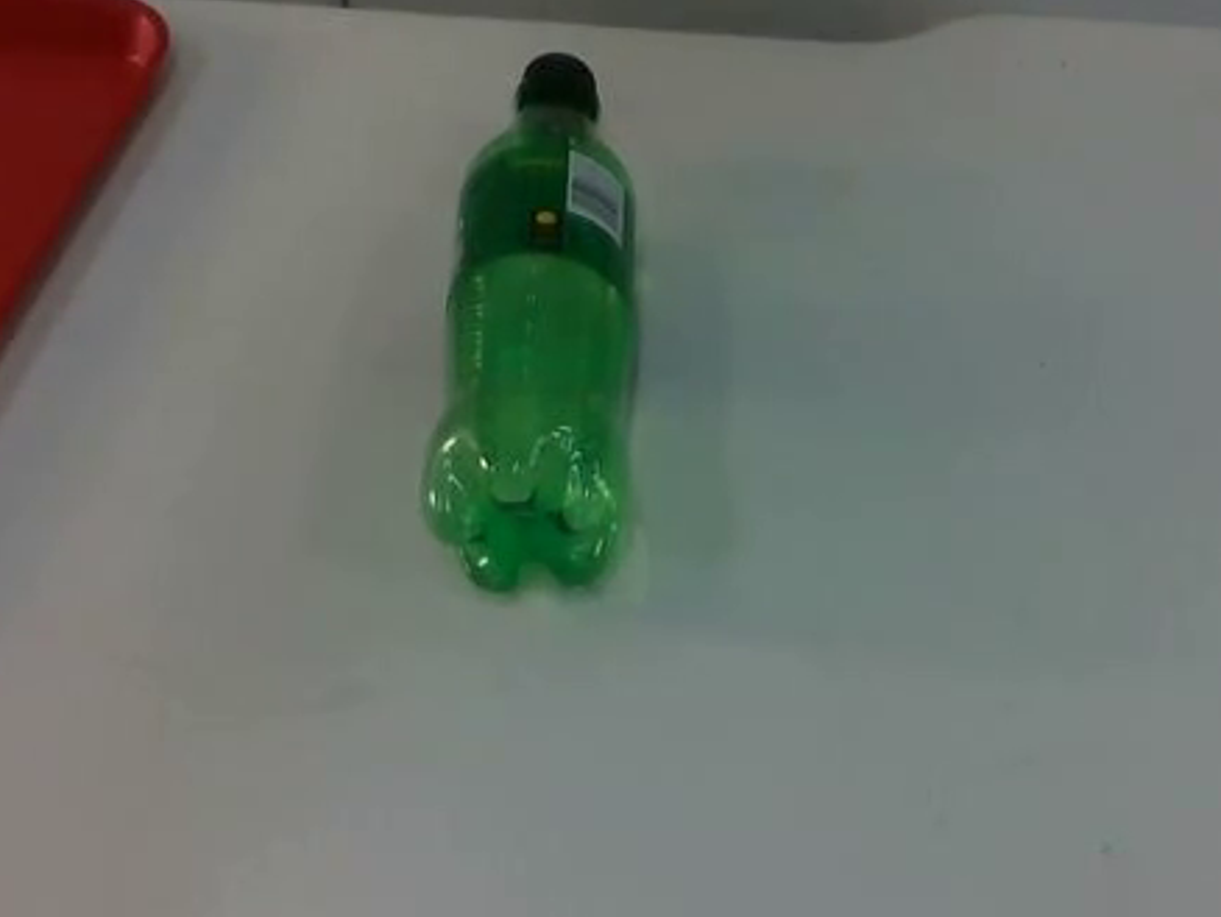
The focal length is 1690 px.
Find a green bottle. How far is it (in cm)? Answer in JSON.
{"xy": [525, 469], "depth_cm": 49.0}
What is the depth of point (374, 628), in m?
0.51
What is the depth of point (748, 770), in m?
0.47
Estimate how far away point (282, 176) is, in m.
0.67
